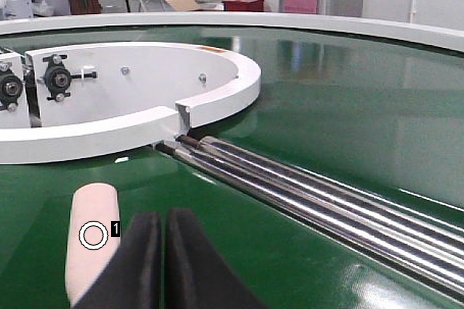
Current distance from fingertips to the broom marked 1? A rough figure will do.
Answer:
10in
